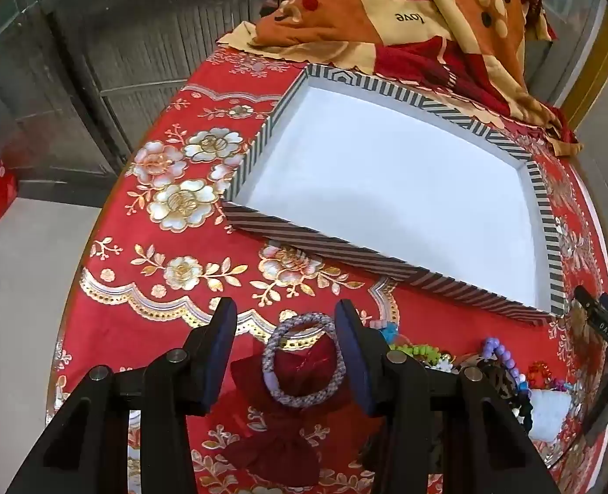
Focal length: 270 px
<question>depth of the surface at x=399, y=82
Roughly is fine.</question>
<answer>13 in.</answer>
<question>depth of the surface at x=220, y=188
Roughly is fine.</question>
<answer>9 in.</answer>
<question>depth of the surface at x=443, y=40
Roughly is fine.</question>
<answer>13 in.</answer>
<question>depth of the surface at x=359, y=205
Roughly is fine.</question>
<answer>9 in.</answer>
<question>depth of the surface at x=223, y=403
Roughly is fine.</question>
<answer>6 in.</answer>
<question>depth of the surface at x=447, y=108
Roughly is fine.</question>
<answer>10 in.</answer>
